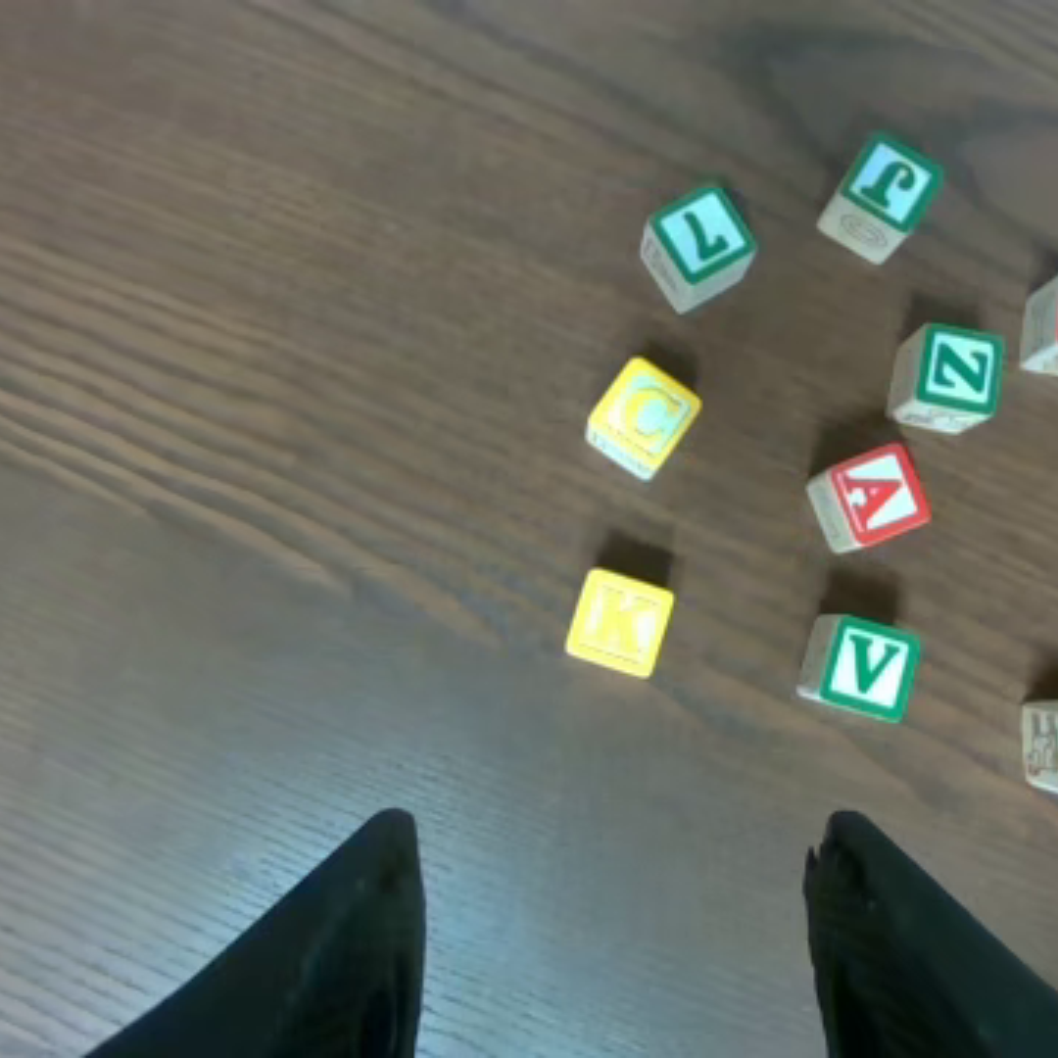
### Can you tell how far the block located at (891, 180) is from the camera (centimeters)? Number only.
34.5

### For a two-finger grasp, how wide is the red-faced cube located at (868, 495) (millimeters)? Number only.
38

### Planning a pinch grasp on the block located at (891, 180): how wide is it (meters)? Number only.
0.031

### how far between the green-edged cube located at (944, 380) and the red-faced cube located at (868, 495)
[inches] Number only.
2.0

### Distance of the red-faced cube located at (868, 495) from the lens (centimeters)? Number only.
33.1

